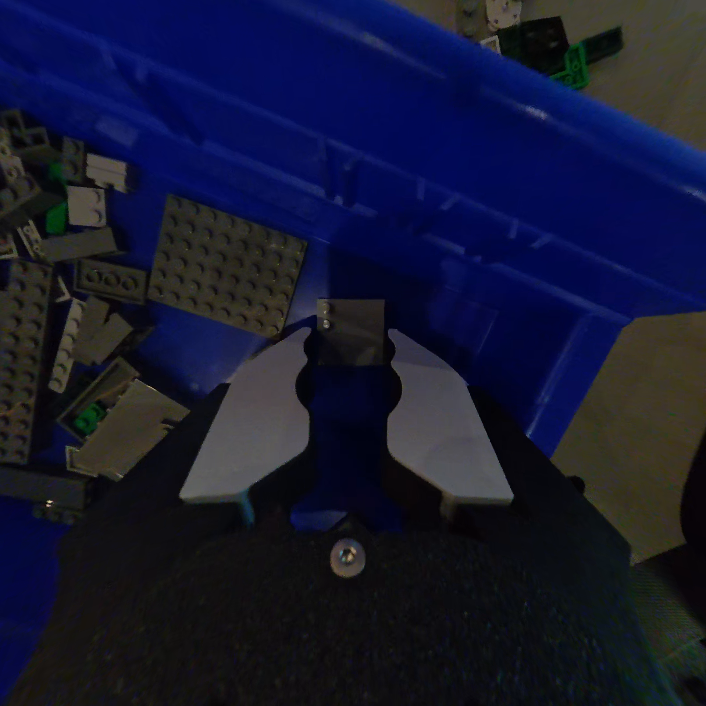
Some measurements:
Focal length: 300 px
From the camera's point of view, which is nearer: pixel <120, 371> or pixel <428, 503>? pixel <428, 503>
What's the distance between pixel <428, 503> and pixel <146, 308> (centimeters)? Leave out the unit. 15.1
Which one is deeper in the image, pixel <254, 467> or pixel <320, 410>? pixel <320, 410>
For this image, is the camera closer to pixel <627, 296> or not, when compared with pixel <146, 308>? (Y/N) Y.
distance from camera to pixel <362, 481> (centimeters)? Leave out the unit. 16.4
